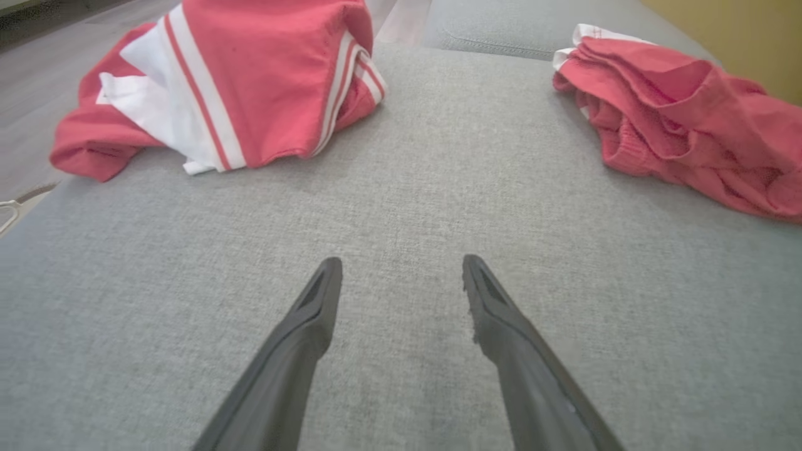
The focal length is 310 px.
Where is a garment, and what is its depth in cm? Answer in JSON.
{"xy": [683, 125], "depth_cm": 16.1}
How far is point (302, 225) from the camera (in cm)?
16.1
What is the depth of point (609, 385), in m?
0.121
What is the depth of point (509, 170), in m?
0.191
